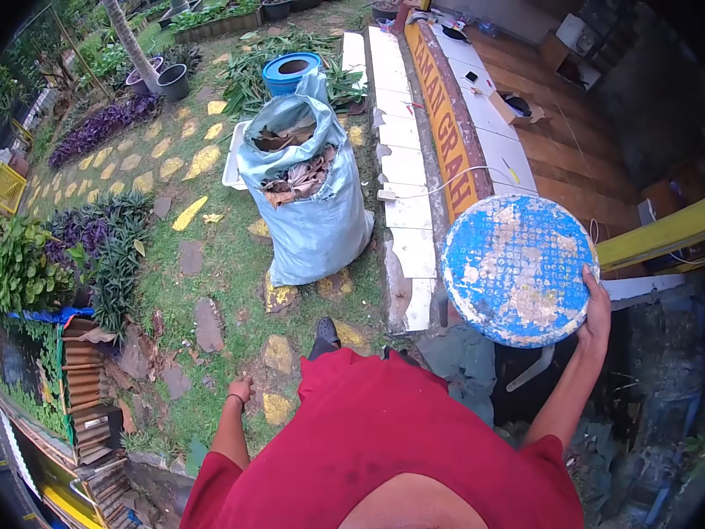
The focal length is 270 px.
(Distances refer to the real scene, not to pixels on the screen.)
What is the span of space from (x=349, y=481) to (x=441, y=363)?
1258 millimetres

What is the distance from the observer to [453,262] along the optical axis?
46.8 cm

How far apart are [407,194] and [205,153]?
5.545ft

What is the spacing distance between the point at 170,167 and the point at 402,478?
2569 mm

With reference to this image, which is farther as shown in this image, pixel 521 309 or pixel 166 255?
pixel 166 255

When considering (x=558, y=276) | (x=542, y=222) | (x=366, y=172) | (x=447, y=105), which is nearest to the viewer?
(x=558, y=276)

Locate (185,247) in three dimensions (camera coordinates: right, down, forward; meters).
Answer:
(-1.195, -0.130, 1.678)

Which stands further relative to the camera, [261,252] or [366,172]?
[366,172]

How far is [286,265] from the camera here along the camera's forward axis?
4.766 feet

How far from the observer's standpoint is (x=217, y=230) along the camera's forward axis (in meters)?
1.731

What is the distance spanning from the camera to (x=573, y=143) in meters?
1.549

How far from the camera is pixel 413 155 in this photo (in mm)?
1775

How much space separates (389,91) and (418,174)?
0.875m

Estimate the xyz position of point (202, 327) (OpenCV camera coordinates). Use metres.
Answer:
(-0.984, 0.410, 1.551)

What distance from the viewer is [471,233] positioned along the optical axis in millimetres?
481

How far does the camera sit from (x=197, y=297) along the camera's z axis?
1.589m

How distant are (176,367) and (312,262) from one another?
131.0cm

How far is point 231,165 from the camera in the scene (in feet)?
5.519

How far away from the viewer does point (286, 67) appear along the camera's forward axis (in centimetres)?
116.1

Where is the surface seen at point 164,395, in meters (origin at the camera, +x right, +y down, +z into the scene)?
(-1.386, 0.946, 1.455)

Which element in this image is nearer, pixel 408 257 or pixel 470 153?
pixel 470 153

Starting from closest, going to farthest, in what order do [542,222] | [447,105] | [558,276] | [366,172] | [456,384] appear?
[558,276] → [542,222] → [456,384] → [447,105] → [366,172]

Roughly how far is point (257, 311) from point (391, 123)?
1610mm
